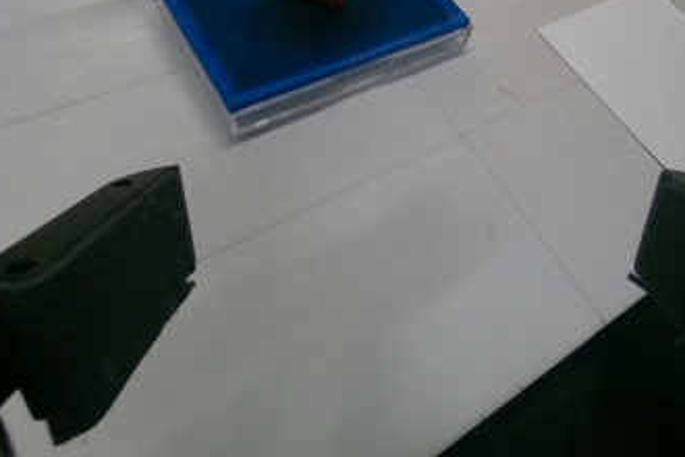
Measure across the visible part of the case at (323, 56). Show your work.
Real span ≈ 13.3 cm
Edges: (189, 56), (455, 56)
Span in the image = 455 - 189 = 266 px
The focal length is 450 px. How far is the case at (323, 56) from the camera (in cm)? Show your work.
Depth = focal length · real span / span in the image = 450 · 13.3 / 266 = 22.5 cm
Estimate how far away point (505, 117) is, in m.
0.231
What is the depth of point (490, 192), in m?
0.210
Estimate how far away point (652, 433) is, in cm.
17.7
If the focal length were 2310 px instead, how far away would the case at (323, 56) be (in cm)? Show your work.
Depth = focal length · real span / span in the image = 2310 · 13.3 / 266 = 115.5 cm
